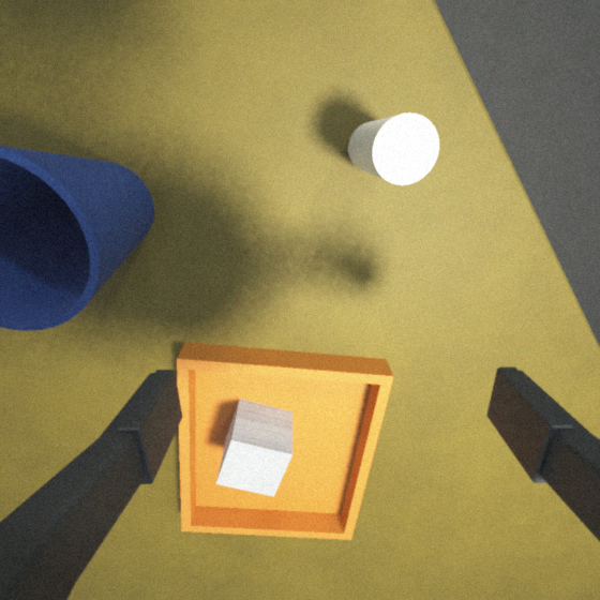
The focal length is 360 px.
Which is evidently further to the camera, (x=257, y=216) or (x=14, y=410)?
(x=14, y=410)

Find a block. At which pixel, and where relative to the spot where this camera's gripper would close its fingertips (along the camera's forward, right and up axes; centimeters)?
(256, 448), offset (9.1, -3.8, -5.7)

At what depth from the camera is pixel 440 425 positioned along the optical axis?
0.879ft

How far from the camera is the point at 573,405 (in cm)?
26.3

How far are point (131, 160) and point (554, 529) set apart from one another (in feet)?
1.43

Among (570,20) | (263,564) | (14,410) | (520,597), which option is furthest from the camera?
(570,20)

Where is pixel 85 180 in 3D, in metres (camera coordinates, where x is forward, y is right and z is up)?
(0.132, -0.079, 0.044)

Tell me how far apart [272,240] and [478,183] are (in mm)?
118

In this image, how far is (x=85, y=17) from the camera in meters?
0.17

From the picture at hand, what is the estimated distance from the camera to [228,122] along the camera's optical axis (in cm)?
18.4

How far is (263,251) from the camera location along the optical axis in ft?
0.69

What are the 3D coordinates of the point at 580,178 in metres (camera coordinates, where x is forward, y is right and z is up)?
(0.785, 0.608, 0.264)

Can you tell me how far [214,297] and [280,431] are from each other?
0.10 m

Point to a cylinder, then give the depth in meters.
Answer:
(395, 148), 0.132 meters

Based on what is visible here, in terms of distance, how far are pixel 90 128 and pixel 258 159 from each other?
0.281 feet

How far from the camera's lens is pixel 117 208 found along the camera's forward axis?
0.15 meters

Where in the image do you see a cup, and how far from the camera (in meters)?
[56, 237], 0.180 meters

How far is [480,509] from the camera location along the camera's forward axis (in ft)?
1.00

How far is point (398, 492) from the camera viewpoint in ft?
0.97

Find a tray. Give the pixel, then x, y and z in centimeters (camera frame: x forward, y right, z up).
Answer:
[319,437], at (26.6, 1.5, -10.1)

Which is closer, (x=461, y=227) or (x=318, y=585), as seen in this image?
(x=461, y=227)
